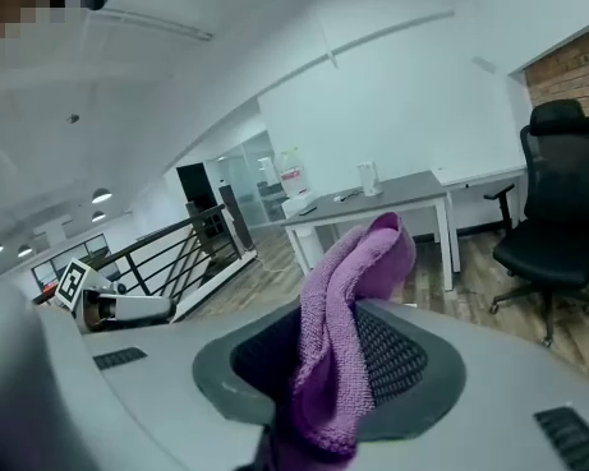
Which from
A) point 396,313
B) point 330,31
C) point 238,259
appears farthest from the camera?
point 238,259

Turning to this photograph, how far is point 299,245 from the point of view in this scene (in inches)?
64.57

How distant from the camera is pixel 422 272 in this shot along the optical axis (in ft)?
4.597

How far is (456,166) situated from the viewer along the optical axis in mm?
1165

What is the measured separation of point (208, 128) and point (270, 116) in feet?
3.893

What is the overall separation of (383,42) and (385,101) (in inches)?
22.57

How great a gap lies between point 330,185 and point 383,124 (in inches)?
33.02

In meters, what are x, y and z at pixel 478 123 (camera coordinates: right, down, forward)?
(1.493, -0.889, 0.976)

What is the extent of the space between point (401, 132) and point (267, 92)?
1.585 m

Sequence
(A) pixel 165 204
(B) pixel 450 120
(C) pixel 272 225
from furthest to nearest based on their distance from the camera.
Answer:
(A) pixel 165 204 > (C) pixel 272 225 > (B) pixel 450 120

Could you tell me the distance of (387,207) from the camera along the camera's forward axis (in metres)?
1.062

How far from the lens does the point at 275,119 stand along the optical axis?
1998 millimetres

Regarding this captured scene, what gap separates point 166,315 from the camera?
0.238 metres

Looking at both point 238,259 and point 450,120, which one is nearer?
point 450,120

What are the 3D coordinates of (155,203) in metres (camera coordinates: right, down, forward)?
(-3.325, -0.643, 4.207)

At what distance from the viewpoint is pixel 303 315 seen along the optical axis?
0.099 meters

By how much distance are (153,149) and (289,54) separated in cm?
385.9

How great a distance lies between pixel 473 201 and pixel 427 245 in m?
0.632

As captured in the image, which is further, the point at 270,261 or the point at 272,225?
the point at 272,225

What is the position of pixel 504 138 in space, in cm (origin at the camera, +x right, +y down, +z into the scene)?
(170.6, -74.8, 89.3)

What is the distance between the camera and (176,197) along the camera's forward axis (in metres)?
4.678

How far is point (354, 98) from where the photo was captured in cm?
146.2

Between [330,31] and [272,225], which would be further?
[272,225]
